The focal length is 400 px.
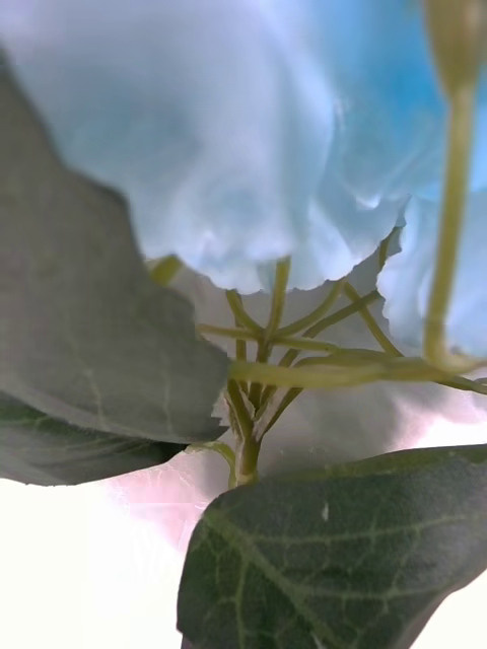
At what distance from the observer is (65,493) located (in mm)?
103

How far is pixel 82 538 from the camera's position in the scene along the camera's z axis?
0.108 meters

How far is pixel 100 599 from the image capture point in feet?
0.380

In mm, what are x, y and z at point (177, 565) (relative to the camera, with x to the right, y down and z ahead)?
(-18, 70, 115)

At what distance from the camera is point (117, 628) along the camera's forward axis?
0.390 ft

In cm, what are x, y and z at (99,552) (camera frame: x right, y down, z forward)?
(-3.9, 6.3, 11.0)

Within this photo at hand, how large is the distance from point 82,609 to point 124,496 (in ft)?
0.143

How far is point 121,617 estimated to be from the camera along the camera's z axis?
11.8cm

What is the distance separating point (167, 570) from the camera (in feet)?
0.377

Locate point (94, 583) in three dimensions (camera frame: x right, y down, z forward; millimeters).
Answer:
(-41, 74, 114)

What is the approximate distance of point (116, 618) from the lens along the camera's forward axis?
0.118m

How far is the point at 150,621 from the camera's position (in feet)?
0.392

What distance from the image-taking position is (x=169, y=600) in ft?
0.387
